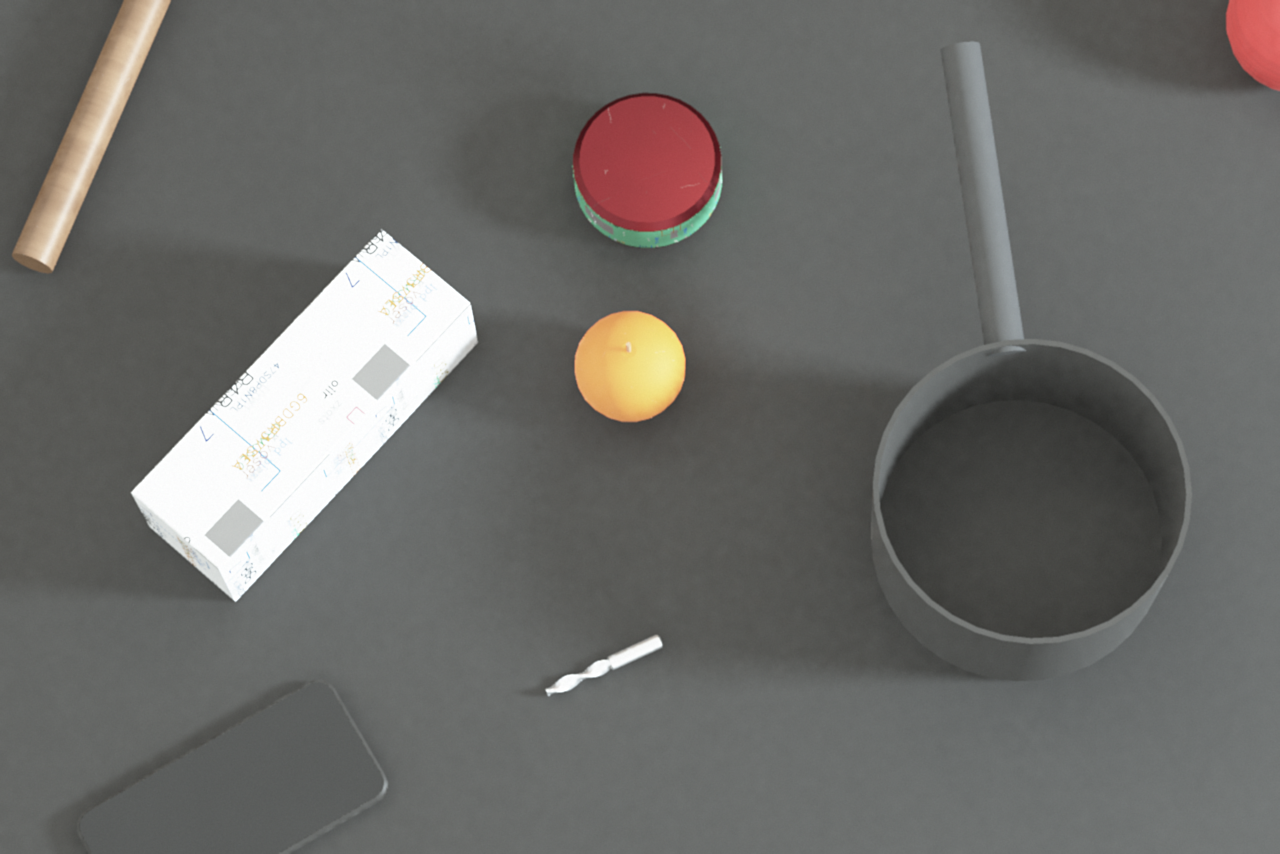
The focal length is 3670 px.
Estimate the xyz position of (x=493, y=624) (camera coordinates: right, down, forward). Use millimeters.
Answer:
(-82, 110, 2041)

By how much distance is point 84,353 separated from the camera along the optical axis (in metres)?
2.094

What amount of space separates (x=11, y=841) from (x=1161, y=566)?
64.9 centimetres

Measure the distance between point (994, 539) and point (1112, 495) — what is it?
71 mm

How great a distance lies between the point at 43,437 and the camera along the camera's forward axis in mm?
2079

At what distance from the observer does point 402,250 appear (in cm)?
203.5

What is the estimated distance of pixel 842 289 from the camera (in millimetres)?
2096

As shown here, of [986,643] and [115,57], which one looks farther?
[115,57]

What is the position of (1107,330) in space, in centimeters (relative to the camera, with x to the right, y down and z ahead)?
(26.6, -5.5, 208.5)

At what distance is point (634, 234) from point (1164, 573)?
1.197 feet

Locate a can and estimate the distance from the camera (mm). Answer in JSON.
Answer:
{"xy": [647, 170], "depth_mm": 2083}

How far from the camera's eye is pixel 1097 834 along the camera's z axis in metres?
1.998

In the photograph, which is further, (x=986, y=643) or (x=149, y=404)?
(x=149, y=404)

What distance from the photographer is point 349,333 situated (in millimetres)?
2021

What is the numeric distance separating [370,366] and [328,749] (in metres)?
0.211

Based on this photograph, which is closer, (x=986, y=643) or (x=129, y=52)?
(x=986, y=643)

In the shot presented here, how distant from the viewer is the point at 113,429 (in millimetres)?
2080

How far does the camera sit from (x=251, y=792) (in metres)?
2.007
